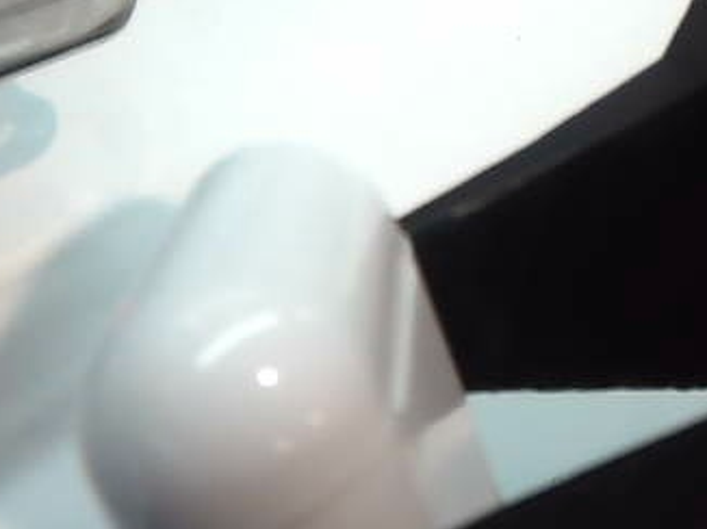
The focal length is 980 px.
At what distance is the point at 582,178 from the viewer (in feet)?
0.340

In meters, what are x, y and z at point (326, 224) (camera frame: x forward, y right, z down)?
(0.077, -0.002, -0.003)

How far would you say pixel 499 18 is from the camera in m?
0.320

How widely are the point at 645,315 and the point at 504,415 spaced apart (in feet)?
0.456

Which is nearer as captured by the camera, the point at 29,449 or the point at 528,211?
the point at 528,211

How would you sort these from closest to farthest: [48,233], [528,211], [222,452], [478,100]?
[222,452]
[528,211]
[48,233]
[478,100]

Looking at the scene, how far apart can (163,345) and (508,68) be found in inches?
10.29

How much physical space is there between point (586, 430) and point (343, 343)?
0.199 meters

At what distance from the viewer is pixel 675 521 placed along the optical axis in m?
0.058

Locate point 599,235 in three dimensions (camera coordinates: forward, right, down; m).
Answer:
(0.107, 0.027, -0.003)

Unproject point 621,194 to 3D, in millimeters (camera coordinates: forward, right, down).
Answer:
(105, 29, -8)

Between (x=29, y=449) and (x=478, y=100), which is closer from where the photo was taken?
(x=29, y=449)

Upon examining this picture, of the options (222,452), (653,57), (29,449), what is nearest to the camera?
(222,452)

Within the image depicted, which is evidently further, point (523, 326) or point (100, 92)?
point (100, 92)

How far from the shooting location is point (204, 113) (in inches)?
10.47

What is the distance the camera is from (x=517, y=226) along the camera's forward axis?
0.341 feet

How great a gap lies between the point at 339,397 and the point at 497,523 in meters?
0.013

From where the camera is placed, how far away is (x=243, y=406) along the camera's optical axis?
0.204ft

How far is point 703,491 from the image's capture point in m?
0.057

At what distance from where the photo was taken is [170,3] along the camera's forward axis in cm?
28.0

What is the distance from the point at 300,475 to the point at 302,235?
19mm

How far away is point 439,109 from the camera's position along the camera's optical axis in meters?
0.291

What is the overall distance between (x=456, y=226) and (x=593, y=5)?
0.860 ft
